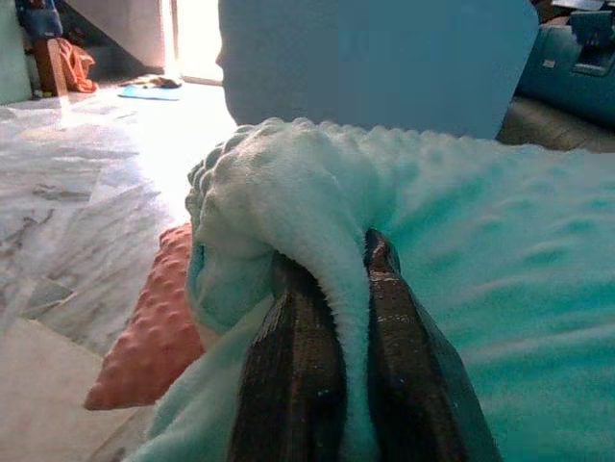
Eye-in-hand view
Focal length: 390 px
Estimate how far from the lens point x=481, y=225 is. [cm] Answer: ~12.4 centimetres
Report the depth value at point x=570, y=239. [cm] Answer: ~11.8 centimetres
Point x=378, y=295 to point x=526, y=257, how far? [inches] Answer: ~2.6 inches
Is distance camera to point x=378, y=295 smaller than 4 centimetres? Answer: no
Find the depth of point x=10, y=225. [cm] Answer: ~104.8 centimetres
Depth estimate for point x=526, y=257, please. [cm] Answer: ~11.2 centimetres
